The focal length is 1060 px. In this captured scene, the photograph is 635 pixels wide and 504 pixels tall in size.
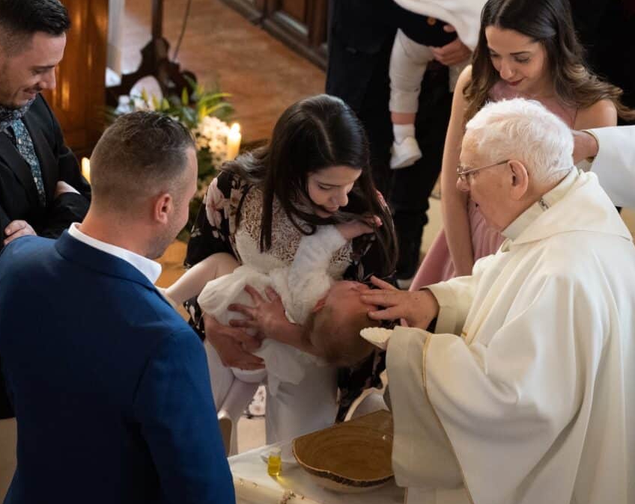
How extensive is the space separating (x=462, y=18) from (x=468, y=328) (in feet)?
5.82

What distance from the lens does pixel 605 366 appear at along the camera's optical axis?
8.10 ft

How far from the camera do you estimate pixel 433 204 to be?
235 inches

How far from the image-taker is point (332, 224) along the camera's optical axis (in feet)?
9.53

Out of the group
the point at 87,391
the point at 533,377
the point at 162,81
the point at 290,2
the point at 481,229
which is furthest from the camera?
the point at 290,2

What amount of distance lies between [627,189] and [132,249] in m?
1.65

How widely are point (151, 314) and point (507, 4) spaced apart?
5.49 ft

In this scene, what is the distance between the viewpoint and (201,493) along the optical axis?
206 centimetres

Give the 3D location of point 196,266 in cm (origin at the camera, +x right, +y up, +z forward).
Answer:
(-35, -4, 309)

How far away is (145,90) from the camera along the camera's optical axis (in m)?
6.19

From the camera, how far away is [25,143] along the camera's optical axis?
292 centimetres

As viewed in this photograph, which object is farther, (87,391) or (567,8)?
(567,8)

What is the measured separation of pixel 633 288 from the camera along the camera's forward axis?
2.51 meters

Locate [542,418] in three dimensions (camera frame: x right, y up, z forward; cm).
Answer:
(52, -38, 241)

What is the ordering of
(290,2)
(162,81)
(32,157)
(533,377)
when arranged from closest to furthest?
(533,377), (32,157), (162,81), (290,2)

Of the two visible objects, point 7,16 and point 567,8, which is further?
point 567,8

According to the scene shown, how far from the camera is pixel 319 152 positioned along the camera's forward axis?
273cm

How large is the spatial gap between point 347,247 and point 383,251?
0.10 meters

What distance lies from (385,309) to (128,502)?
91 cm

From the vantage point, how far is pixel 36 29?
272cm

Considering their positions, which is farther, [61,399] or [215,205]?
[215,205]

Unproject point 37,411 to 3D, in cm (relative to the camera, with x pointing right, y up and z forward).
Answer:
(-55, -31, 209)

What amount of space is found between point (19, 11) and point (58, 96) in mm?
2860
